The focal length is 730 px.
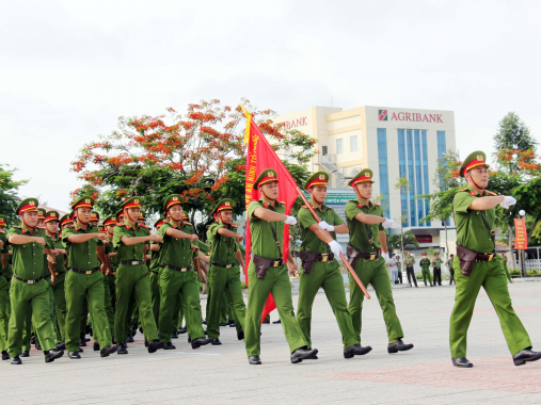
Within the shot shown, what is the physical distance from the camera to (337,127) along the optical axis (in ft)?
250

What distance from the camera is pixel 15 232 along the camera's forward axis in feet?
31.7

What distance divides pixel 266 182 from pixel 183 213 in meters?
2.84

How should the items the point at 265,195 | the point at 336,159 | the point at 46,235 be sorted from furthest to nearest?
the point at 336,159 > the point at 46,235 > the point at 265,195

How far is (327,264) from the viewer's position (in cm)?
871

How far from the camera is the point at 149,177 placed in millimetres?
30387

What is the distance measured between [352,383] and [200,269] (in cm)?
723

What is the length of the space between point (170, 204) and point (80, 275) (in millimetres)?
1826

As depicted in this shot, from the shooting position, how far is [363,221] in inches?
347

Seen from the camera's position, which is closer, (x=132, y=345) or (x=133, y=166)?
(x=132, y=345)

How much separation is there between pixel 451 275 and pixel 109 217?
24.1 metres

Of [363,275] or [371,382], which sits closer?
[371,382]

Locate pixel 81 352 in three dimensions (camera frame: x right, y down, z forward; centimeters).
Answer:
(-275, 218, 1065)

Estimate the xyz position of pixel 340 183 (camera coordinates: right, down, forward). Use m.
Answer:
(6.90, -1.83, 71.69)

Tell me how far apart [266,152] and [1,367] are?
4476 mm

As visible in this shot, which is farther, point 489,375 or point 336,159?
point 336,159

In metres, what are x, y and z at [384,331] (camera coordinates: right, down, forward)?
(1.88, 2.13, 12.04)

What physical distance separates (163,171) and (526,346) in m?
24.2

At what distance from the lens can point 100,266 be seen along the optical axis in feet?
37.0

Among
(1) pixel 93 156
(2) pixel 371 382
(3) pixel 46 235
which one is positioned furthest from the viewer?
(1) pixel 93 156

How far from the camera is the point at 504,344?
926cm

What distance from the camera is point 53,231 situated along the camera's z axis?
11490 millimetres

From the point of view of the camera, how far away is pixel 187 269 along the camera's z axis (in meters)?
10.9
